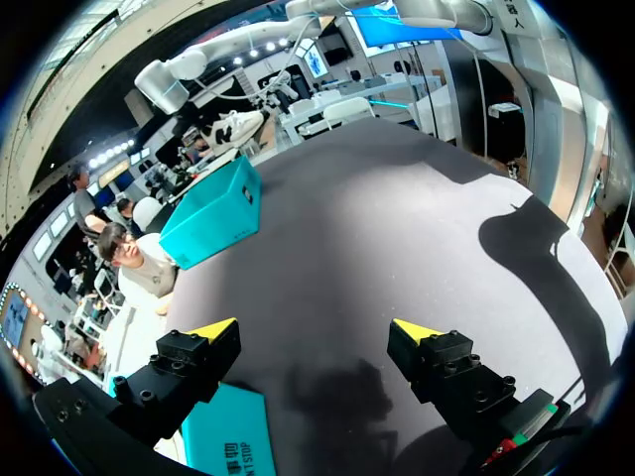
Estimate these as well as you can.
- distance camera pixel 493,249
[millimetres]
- It's roughly 252 mm from the lens.
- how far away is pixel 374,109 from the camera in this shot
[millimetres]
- The depth is 3763 mm.
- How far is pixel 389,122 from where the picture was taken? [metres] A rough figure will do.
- Looks like 0.80 m.
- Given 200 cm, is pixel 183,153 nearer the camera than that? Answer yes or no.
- no
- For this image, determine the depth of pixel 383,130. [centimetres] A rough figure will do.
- Maybe 75 cm.
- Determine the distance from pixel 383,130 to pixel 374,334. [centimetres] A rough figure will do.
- Estimated: 79 cm.
